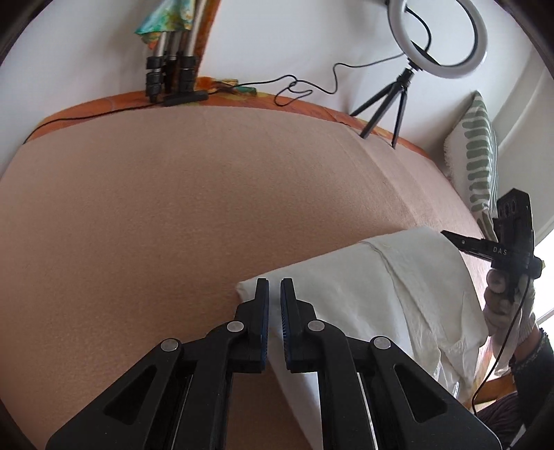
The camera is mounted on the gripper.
Depth estimate for the spot at 135,116, please.
A. 4.5 inches B. 8.3 inches C. 2.4 inches
=> B
farther from camera: the spot at 254,375 or the spot at 149,199?
A. the spot at 254,375 B. the spot at 149,199
=> B
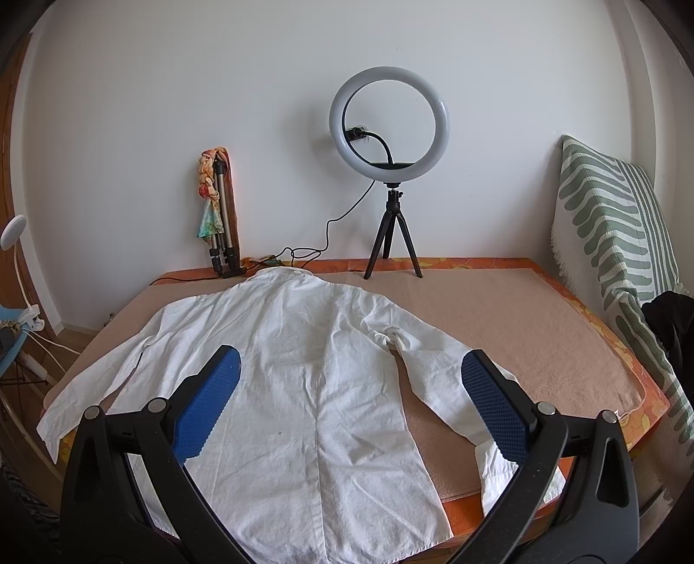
Depth estimate for the spot at 406,281, please.
A. 41.2 inches B. 23.4 inches
=> B
farther from camera: the spot at 492,458 or the spot at 129,362?
A. the spot at 492,458 B. the spot at 129,362
=> B
